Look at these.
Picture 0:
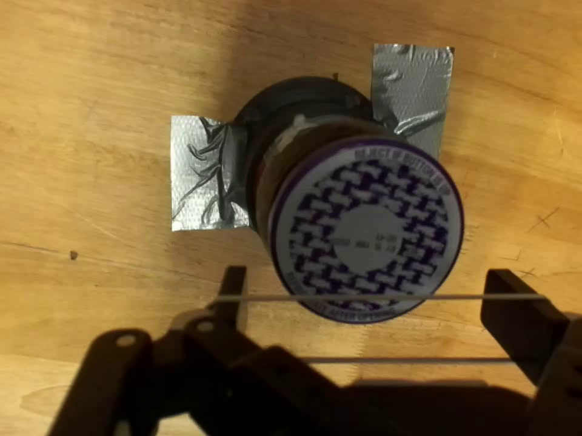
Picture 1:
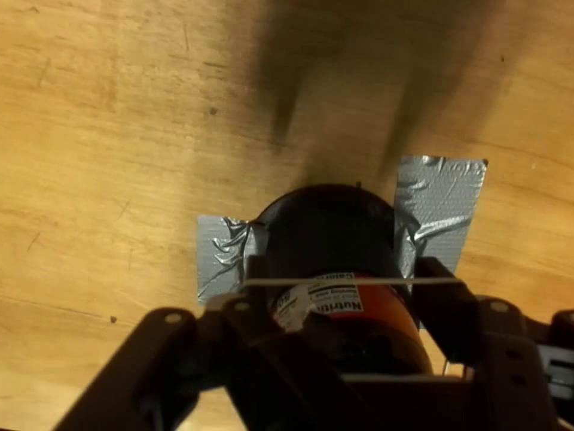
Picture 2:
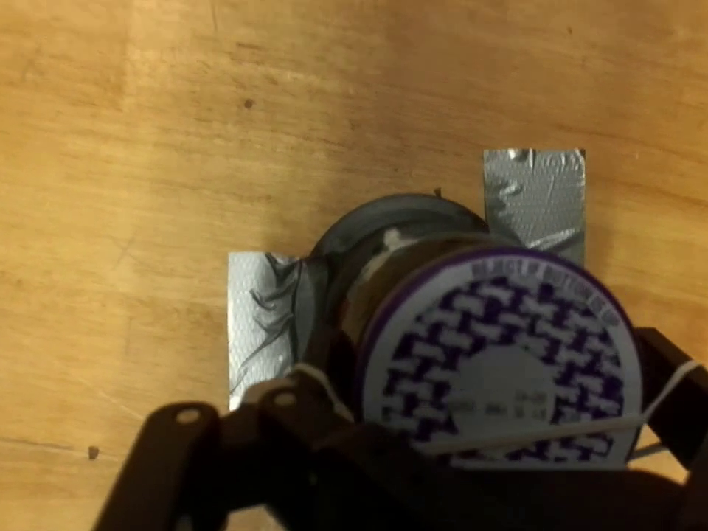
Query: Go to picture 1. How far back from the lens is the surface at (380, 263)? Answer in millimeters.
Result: The surface at (380, 263) sits about 211 mm away.
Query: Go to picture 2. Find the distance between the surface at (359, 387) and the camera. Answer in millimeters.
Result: Close to 115 mm.
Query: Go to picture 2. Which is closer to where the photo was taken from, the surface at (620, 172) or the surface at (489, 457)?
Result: The nearer one is the surface at (489, 457).
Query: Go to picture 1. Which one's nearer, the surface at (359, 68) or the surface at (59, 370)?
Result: The surface at (359, 68) is nearer.
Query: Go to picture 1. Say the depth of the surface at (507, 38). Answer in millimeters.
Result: About 222 mm from the camera.
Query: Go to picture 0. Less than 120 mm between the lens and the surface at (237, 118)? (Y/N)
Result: N
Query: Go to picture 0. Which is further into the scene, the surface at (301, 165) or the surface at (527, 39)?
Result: Probably the surface at (527, 39).
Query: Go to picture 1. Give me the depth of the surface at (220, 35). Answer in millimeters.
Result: Close to 218 mm.
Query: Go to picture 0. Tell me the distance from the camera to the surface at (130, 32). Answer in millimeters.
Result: The depth is 242 mm.
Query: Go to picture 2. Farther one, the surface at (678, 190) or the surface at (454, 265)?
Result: the surface at (678, 190)
